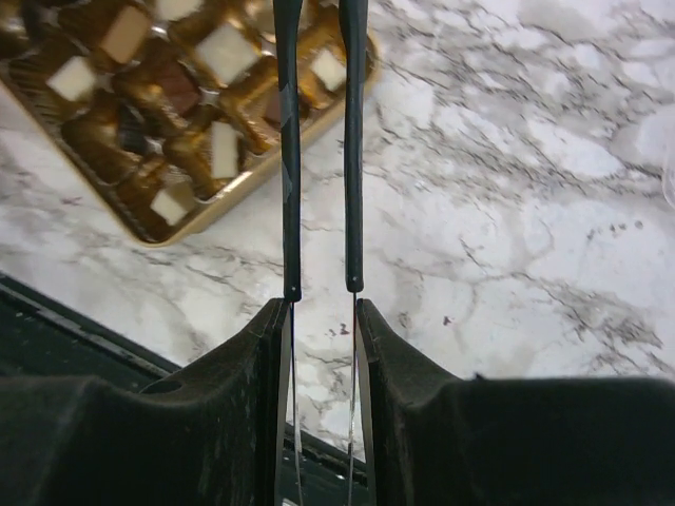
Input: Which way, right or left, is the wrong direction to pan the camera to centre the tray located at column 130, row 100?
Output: right
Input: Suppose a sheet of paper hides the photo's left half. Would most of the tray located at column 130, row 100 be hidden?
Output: yes
